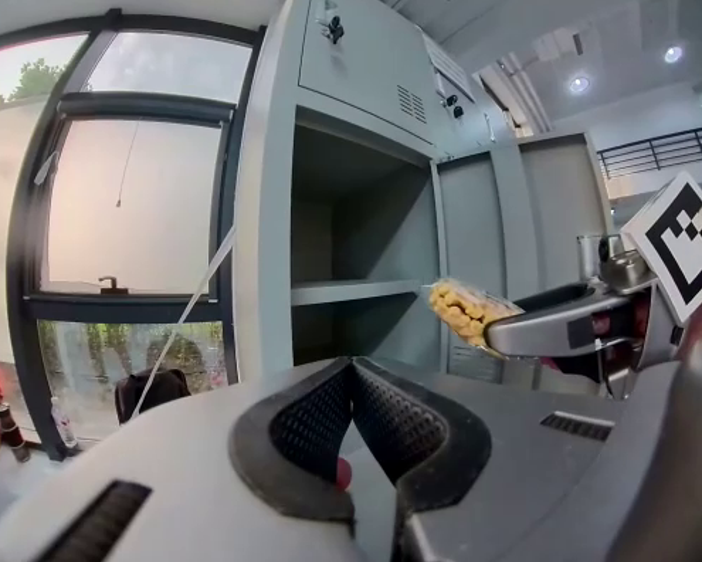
Question: Which one is farther, camera-wise: the spot at (x=373, y=264) or the spot at (x=193, y=153)?
Answer: It would be the spot at (x=193, y=153).

Question: which is nearer, the spot at (x=285, y=358) or the spot at (x=511, y=158)
Answer: The spot at (x=285, y=358).

Question: What's the depth to the spot at (x=197, y=146) in centimeters? A rough figure will do.
Answer: It's about 65 centimetres away.

Question: What's the distance to the spot at (x=309, y=74) from the camera position in centimeters? A rough figure will do.
Answer: 19 centimetres.

Question: Depth of the spot at (x=325, y=405) from the viewer in centimeters? A rough figure will do.
Answer: Close to 9 centimetres.

Question: How far apart are the spot at (x=309, y=74) and the spot at (x=511, y=158) in real space, point to point in centimeters? A rough figure will do.
Answer: ~31 centimetres

Question: Based on this photo, what's the distance between the spot at (x=373, y=264) and the spot at (x=193, y=153) in centimeters? A rough figure will do.
Answer: About 84 centimetres.

